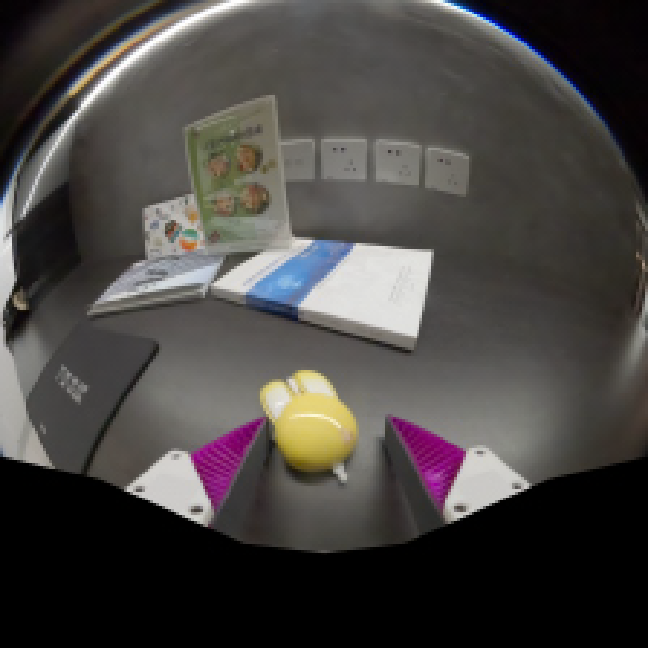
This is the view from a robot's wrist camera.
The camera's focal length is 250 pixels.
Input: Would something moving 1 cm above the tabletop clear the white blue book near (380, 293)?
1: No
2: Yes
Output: 1
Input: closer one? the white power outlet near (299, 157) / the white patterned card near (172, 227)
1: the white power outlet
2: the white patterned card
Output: 1
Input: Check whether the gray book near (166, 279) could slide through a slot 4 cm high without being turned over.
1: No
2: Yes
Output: 2
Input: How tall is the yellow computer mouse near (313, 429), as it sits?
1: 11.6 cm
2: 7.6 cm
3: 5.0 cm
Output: 3
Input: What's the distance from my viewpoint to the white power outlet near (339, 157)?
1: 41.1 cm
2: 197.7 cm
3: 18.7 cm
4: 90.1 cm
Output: 1
